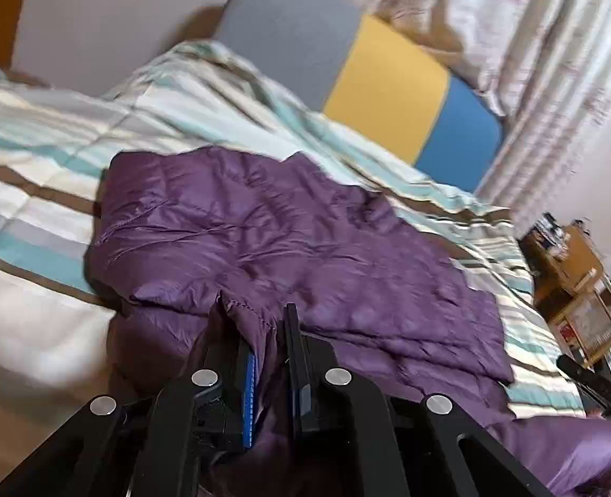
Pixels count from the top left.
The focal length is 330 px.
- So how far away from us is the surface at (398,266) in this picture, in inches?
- 14.2 in
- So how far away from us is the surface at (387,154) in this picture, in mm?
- 1002 mm
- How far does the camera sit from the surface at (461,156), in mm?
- 1114 mm
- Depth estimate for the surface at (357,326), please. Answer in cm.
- 25.8 cm
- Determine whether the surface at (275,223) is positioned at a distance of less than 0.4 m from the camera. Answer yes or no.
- yes
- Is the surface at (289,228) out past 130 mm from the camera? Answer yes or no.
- yes
